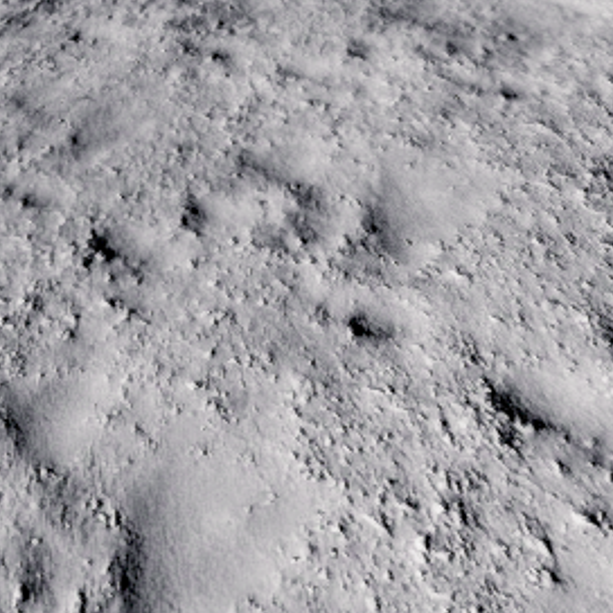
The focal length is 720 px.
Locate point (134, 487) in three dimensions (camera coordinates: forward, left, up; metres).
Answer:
(5.49, 1.34, -1.37)

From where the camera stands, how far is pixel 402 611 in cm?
501

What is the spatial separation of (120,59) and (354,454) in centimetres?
758

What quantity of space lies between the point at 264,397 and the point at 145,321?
1393mm

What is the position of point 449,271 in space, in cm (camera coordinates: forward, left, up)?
(707, -122, 36)

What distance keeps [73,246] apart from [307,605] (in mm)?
4241

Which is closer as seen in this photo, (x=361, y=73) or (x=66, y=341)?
(x=66, y=341)

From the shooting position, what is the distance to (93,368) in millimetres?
6235

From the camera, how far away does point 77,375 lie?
6.18 metres

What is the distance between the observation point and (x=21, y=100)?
31.9 ft

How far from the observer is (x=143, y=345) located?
6419 mm

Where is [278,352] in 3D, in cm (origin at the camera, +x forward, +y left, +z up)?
(641, 29, -38)

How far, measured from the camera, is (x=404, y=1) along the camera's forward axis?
11.4 metres

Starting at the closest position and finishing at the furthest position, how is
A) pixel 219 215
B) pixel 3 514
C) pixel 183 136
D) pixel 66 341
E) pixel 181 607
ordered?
pixel 181 607
pixel 3 514
pixel 66 341
pixel 219 215
pixel 183 136

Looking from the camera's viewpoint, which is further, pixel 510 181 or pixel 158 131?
pixel 158 131

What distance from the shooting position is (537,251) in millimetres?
7241

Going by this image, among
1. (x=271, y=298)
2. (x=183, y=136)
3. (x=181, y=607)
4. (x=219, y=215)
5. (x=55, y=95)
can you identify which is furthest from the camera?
(x=55, y=95)

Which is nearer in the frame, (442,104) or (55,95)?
(442,104)

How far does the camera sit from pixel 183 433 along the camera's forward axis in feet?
19.1

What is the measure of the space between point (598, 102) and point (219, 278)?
4907 mm

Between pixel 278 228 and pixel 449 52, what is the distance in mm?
4102

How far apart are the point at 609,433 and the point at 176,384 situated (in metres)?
3.21

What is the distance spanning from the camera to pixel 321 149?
8587mm
